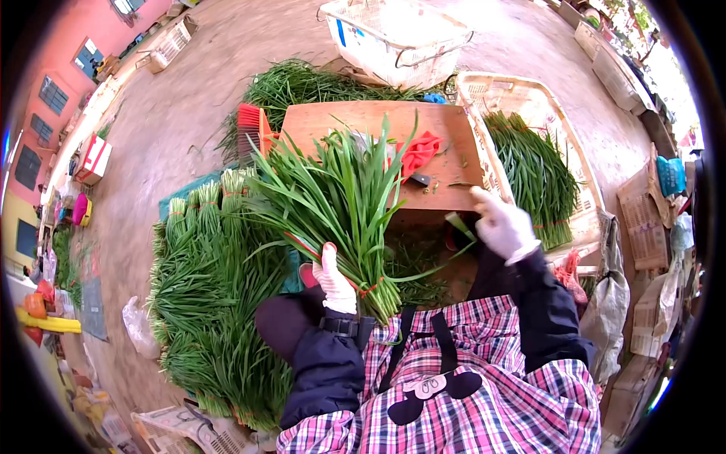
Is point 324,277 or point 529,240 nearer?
point 529,240

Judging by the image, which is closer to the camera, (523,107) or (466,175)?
(466,175)

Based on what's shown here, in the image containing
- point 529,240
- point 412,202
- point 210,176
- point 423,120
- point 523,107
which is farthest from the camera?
point 210,176

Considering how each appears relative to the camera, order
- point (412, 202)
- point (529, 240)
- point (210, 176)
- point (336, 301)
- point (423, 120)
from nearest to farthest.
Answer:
point (529, 240), point (336, 301), point (412, 202), point (423, 120), point (210, 176)

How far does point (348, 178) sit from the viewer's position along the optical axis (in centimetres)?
39.5

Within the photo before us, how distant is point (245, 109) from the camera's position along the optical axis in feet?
2.873

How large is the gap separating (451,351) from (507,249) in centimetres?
20.6

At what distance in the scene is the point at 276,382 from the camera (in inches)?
23.48

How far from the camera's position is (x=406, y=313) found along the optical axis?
1.675 ft

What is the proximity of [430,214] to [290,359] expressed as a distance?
2.245 feet

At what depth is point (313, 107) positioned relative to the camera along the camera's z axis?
2.287 feet

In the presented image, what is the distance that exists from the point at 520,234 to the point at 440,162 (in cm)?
35.8

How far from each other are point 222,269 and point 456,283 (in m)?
0.862

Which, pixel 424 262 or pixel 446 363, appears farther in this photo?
pixel 424 262

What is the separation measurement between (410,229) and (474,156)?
0.362m

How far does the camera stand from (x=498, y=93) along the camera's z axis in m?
0.709

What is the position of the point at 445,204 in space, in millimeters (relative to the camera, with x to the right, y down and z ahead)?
(231, -25, 581)

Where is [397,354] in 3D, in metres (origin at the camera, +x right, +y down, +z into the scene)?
(0.083, 0.289, 0.411)

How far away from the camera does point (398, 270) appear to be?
2.659 ft

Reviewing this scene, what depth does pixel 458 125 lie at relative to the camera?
2.050 ft

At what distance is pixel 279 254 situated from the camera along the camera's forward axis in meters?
0.854

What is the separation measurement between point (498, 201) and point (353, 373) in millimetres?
370

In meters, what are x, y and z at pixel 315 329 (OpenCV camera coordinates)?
(-0.074, 0.208, 0.376)
